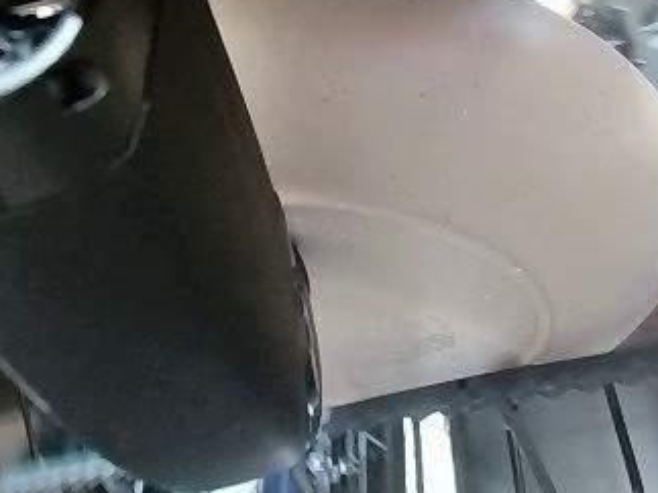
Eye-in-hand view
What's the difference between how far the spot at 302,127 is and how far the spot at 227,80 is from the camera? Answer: 39 millimetres
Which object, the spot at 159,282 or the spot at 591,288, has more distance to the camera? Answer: the spot at 591,288
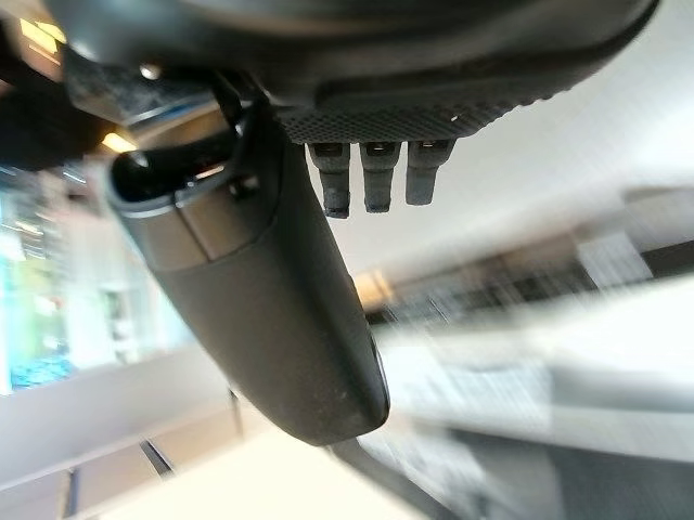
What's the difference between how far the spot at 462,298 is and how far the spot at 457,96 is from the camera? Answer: 139 millimetres
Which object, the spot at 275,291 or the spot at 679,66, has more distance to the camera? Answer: the spot at 679,66
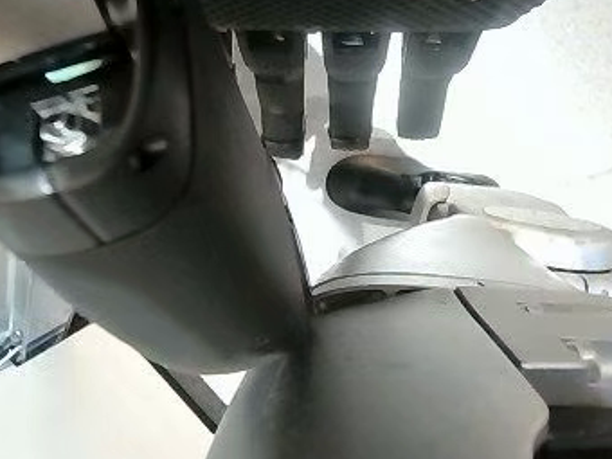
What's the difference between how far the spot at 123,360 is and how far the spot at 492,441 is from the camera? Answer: 645 millimetres
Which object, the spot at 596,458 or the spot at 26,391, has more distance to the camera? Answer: the spot at 26,391
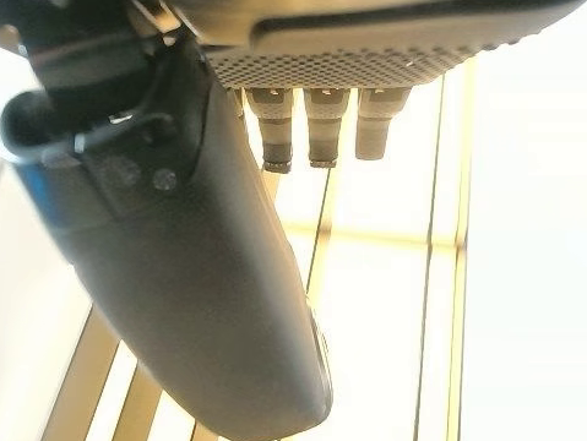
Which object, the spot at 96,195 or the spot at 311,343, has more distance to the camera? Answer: the spot at 311,343
